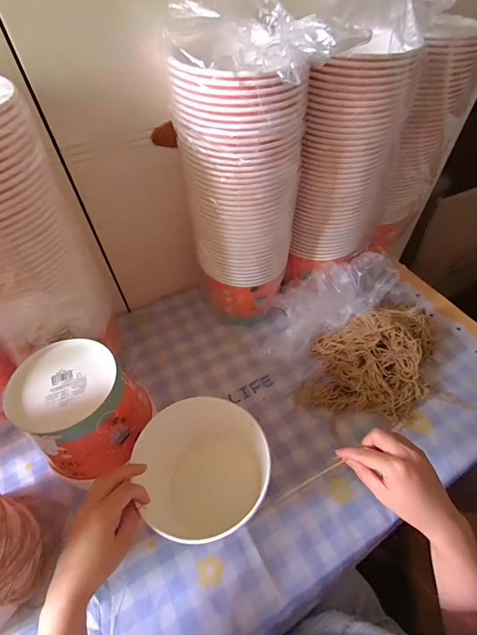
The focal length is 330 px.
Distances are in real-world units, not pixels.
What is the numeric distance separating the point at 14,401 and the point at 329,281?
509 mm

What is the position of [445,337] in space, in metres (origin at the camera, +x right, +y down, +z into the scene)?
(0.430, 0.043, 0.678)

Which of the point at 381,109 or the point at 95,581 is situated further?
the point at 381,109

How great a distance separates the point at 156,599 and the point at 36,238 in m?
0.466

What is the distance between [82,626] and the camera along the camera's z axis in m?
0.304

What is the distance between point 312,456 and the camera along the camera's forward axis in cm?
52.5

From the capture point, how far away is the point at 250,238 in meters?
0.509

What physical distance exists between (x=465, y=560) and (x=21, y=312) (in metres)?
0.552

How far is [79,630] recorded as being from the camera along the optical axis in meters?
0.299

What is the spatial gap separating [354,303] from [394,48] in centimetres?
36.0

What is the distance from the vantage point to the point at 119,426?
42.8 cm

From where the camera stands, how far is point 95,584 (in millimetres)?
309

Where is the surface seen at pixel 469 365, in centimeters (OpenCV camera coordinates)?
(45.4, 9.5, 63.7)

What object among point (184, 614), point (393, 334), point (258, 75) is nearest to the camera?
point (258, 75)

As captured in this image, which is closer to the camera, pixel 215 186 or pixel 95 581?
pixel 95 581

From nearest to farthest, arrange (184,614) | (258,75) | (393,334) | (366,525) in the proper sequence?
(258,75)
(184,614)
(366,525)
(393,334)

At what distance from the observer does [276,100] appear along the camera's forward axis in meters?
0.378

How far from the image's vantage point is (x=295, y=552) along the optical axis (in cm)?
43.9

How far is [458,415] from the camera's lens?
1.864 feet

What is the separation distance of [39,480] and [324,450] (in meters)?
0.446

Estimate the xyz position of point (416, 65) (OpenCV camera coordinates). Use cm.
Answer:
(21.8, -30.7, 41.3)

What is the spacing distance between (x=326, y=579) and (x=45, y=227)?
565 mm

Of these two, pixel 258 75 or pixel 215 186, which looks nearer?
pixel 258 75
